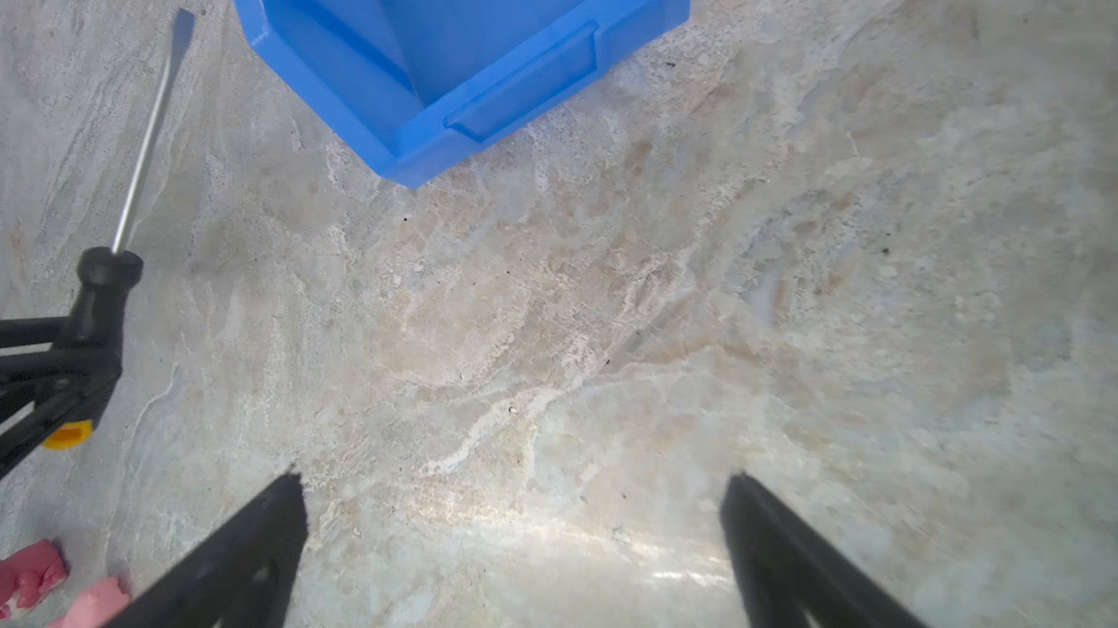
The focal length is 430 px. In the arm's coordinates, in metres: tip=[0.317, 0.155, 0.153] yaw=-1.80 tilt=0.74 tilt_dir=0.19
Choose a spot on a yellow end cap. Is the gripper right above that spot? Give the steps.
Yellow end cap: pixel (68, 434)
Going straight down, the gripper lands at: (621, 416)
Error right in the picture ≈ -0.227 m
Error up in the picture ≈ -0.007 m
Picture right, in the arm's axes = (cos(yaw), sin(yaw)) = (cos(-1.80), sin(-1.80)) = (-0.227, -0.974)
Picture up, in the arm's axes = (-sin(yaw), cos(yaw)) = (0.974, -0.227)
Move = error right * picture right + error up * picture up = -0.227 * (-0.227, -0.974) + (-0.007) * (0.974, -0.227) = (0.045, 0.223) m
Target = tip + move = (0.317, 0.155) + (0.045, 0.223) = (0.362, 0.378) m
Length of the move = sqrt(0.045^2 + 0.223^2) = 0.227 m
Lined up (within 0.02 m)? 0.227 >= 0.02, so no
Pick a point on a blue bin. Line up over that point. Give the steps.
Blue bin: pixel (517, 89)
Going straight down, the gripper lands at: (621, 416)
Error right in the picture ≈ -0.030 m
Error up in the picture ≈ 0.132 m
Picture right, in the arm's axes = (cos(yaw), sin(yaw)) = (cos(-1.80), sin(-1.80)) = (-0.227, -0.974)
Picture up, in the arm's axes = (-sin(yaw), cos(yaw)) = (0.974, -0.227)
Move = error right * picture right + error up * picture up = -0.030 * (-0.227, -0.974) + 0.132 * (0.974, -0.227) = (0.135, -0.001) m
Target = tip + move = (0.317, 0.155) + (0.135, -0.001) = (0.452, 0.154) m
Length of the move = sqrt(0.135^2 + (-0.001)^2) = 0.135 m
Already lined up (within 0.02 m)? 0.135 >= 0.02, so no
